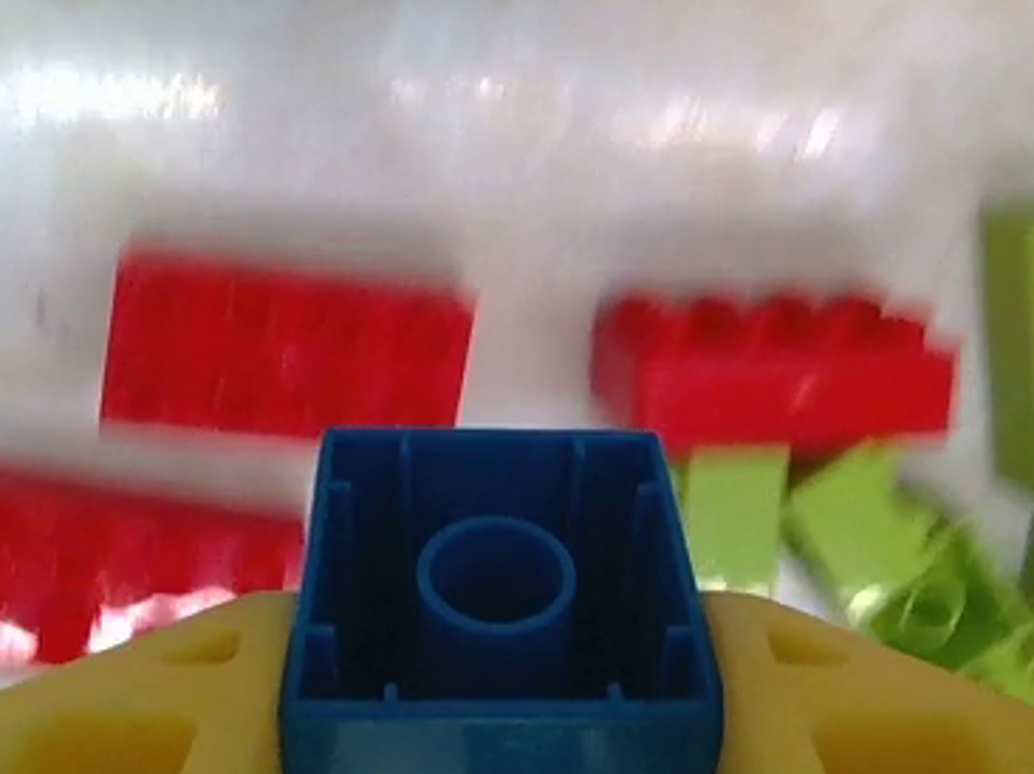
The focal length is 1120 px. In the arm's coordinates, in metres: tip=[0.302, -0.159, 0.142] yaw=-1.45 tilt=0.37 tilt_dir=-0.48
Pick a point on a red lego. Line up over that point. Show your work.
Red lego: at (221, 343)
Going straight down, the gripper lands at: (499, 657)
Error right in the picture ~ -0.025 m
Error up in the picture ~ 0.003 m
Picture right, in the arm's axes = (cos(yaw), sin(yaw)) = (cos(-1.45), sin(-1.45)) = (0.121, -0.993)
Picture up, in the arm's axes = (-sin(yaw), cos(yaw)) = (0.993, 0.121)
Move = error right * picture right + error up * picture up = -0.025 * (0.121, -0.993) + 0.003 * (0.993, 0.121) = (0.000, 0.025) m
New position = tip + move = (0.302, -0.159) + (0.000, 0.025) = (0.302, -0.134) m
Length of the move = sqrt(0.000**2 + 0.025**2) = 0.025 m
Lined up before moving (within 0.02 m)? 0.025 >= 0.02, so no
